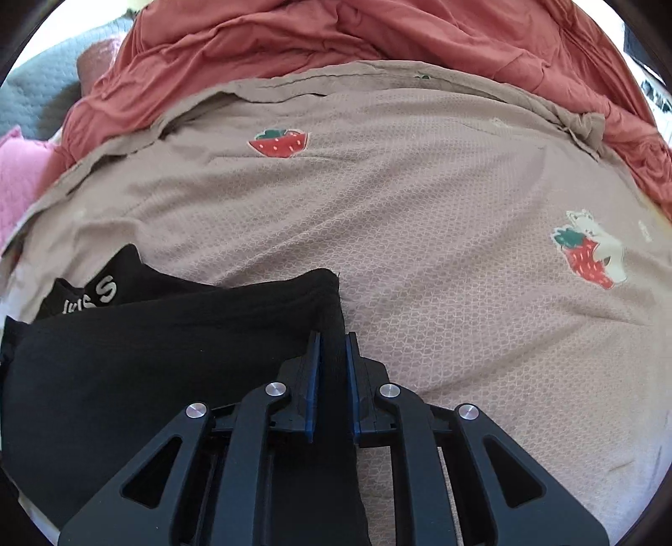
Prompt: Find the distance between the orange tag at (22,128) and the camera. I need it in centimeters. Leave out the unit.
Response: not in this picture

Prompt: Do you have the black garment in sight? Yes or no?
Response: yes

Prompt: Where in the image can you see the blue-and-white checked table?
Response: no blue-and-white checked table in view

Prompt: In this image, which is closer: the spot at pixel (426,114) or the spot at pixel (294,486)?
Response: spot at pixel (294,486)

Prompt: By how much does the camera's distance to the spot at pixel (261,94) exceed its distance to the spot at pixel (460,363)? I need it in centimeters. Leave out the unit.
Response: 16.0

